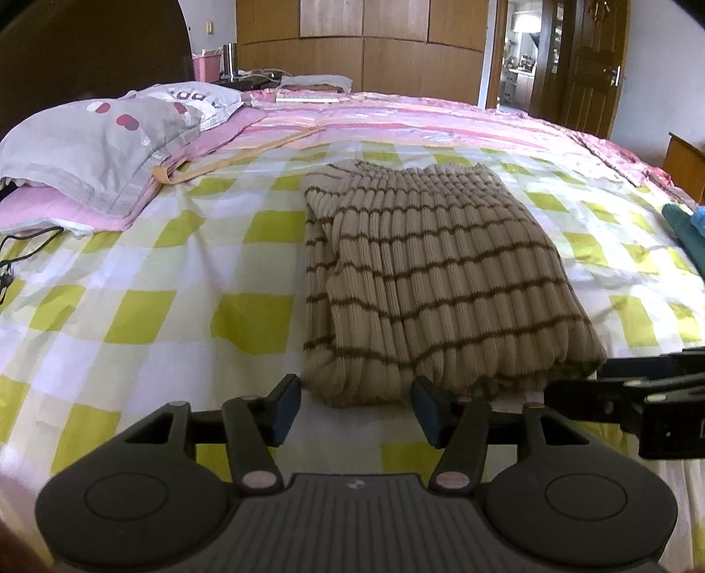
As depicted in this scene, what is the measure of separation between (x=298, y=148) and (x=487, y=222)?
439 millimetres

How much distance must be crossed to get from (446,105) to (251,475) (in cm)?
124.1

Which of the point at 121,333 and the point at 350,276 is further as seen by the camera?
the point at 121,333

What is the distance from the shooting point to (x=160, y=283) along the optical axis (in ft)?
0.810

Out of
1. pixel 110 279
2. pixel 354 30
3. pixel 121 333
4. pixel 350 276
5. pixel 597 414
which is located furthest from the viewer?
pixel 354 30

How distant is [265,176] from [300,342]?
0.287 m

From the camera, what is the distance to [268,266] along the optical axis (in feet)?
0.855

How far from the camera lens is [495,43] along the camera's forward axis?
1.884 m

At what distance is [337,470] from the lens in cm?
14.9

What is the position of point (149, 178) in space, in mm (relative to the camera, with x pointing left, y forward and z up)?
(272, 349, 169)

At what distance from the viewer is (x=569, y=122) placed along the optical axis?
2203 millimetres

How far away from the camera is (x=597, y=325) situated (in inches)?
8.80

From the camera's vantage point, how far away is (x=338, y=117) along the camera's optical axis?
2.388ft

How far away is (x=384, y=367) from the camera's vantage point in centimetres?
16.0

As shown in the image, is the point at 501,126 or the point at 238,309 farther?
the point at 501,126

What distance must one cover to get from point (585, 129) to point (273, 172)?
9.597ft

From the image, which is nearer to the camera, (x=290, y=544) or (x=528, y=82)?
(x=290, y=544)

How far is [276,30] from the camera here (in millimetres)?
1562

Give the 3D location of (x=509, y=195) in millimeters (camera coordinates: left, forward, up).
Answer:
(-138, 261, 100)

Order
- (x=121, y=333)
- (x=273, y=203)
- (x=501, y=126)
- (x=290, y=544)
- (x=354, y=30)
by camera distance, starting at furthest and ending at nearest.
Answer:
(x=354, y=30), (x=501, y=126), (x=273, y=203), (x=121, y=333), (x=290, y=544)

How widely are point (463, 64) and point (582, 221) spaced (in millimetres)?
2125

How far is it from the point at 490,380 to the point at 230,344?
0.521 feet

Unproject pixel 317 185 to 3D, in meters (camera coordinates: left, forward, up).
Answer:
(0.030, 0.251, 0.096)
